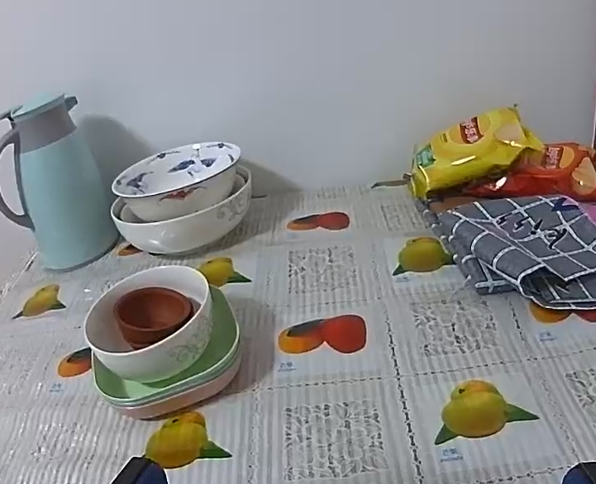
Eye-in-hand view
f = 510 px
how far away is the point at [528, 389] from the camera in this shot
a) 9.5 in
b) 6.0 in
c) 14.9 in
c)
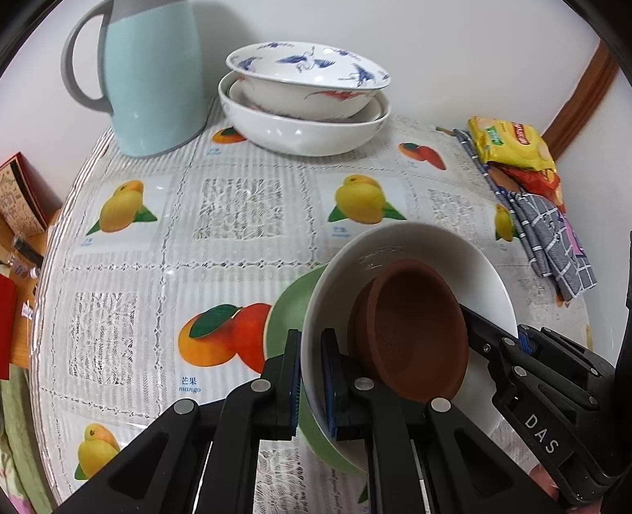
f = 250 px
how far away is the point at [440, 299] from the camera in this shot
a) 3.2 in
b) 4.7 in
b)
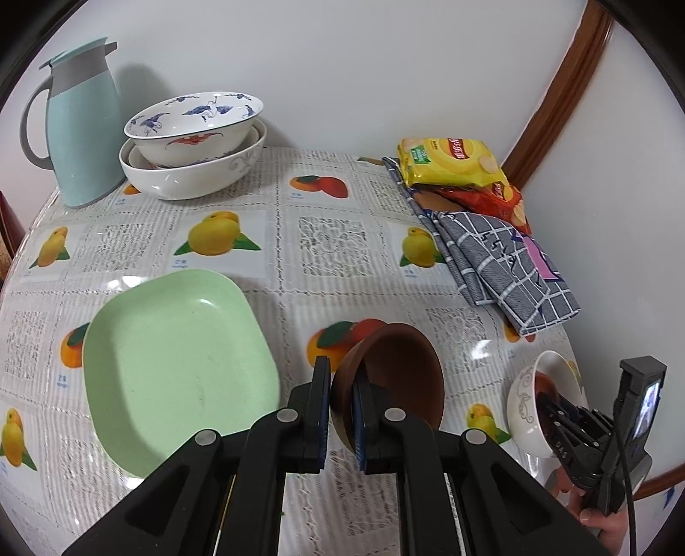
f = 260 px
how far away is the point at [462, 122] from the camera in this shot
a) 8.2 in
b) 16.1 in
b)
